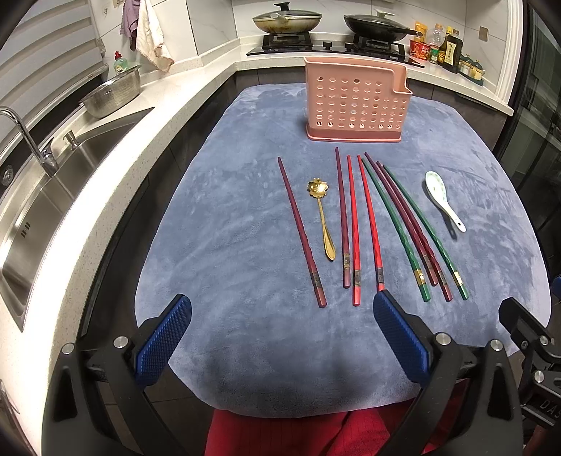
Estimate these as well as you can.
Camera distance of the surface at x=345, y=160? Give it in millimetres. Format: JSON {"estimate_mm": 342}
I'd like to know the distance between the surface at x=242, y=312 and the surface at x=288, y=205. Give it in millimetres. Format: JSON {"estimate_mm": 151}
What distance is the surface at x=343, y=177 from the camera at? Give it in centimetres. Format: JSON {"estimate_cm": 32.0}
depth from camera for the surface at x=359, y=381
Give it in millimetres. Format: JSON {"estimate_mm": 170}
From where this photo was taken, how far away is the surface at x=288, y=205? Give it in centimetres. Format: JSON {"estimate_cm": 29.8}
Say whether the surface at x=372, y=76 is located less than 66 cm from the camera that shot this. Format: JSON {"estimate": true}
